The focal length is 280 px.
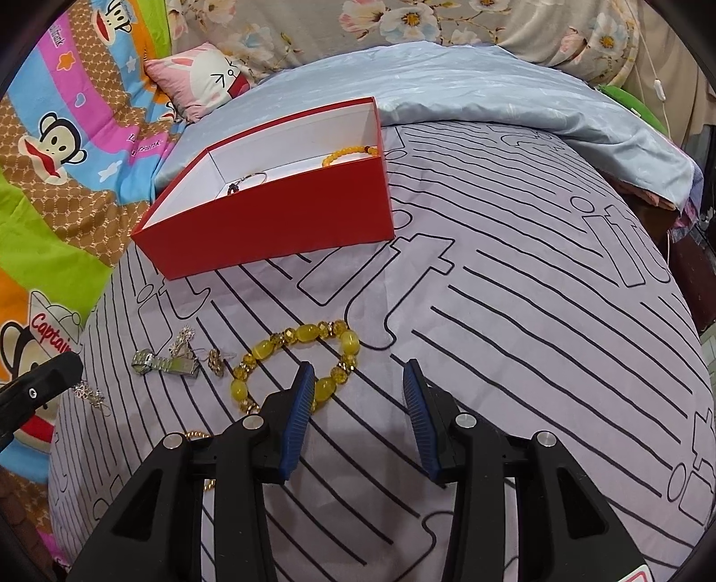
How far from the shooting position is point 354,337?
6.11 inches

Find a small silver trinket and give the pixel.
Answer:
(92, 396)

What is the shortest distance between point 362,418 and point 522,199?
8.30 inches

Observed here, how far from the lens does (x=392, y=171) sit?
0.829 feet

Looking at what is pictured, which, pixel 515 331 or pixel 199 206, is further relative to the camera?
pixel 199 206

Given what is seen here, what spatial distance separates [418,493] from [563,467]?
2.95 inches

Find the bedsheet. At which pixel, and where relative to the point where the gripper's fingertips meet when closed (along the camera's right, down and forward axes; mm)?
(515, 322), offset (88, -24, 11)

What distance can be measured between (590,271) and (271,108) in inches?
22.68

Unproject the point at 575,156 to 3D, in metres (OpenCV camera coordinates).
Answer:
(0.280, -0.189, 0.240)

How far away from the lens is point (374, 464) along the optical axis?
0.385ft

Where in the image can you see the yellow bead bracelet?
(296,362)

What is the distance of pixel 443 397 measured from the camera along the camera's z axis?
92 mm

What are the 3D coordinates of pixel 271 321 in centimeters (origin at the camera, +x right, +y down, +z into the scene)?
(-5.8, 1.3, 17.8)

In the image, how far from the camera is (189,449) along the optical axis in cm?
6.4

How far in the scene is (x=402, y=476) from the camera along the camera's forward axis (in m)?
0.11

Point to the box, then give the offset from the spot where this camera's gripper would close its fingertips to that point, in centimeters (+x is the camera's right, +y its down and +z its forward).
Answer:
(278, 224), offset (-5.8, -9.0, 5.3)

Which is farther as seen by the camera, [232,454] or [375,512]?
[375,512]

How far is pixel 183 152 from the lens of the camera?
1.385 feet

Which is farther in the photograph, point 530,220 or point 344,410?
point 530,220

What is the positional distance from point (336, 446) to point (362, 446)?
0.01 meters

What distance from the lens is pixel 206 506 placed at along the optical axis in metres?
0.11
